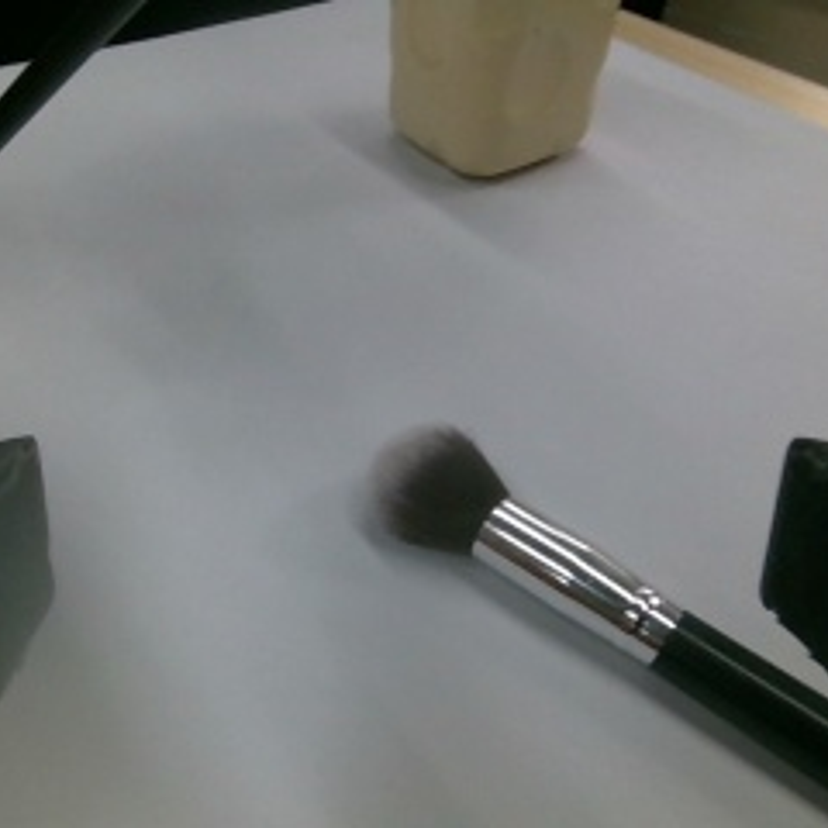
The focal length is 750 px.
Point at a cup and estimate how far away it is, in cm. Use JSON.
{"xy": [495, 81], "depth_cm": 31.8}
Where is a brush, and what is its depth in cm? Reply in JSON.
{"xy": [546, 557], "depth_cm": 19.1}
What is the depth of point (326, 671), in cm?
18.9
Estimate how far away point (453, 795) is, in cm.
16.8
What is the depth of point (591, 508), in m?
0.222
